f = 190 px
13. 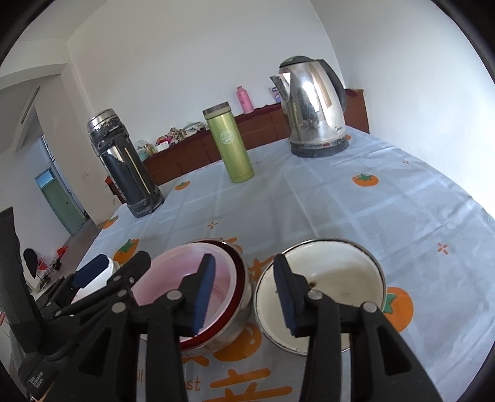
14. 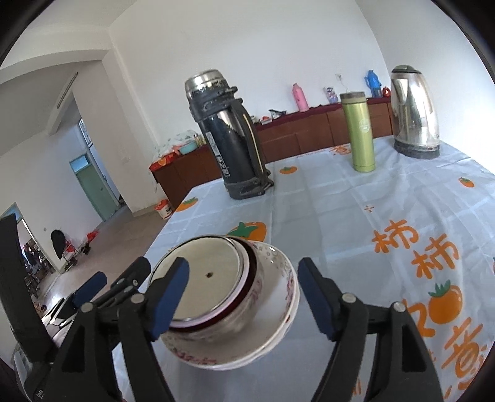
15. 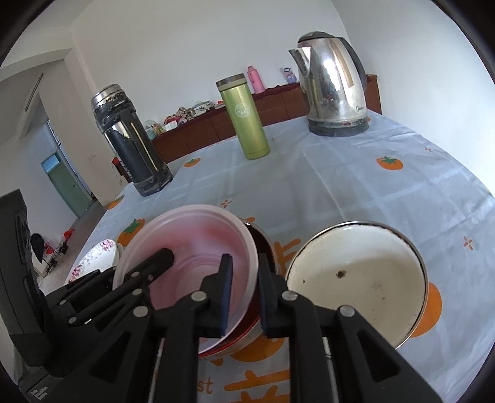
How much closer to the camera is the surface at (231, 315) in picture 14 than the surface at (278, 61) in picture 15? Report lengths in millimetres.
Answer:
1572 millimeters
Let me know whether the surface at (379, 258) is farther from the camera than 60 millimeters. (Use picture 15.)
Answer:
Yes
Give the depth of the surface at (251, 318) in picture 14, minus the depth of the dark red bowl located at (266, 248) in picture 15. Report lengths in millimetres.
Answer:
22 millimeters
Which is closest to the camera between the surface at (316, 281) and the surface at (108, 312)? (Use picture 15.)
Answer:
The surface at (108, 312)
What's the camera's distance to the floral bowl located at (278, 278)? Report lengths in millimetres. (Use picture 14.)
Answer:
206 millimeters
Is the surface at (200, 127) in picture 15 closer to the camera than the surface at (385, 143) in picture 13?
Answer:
No
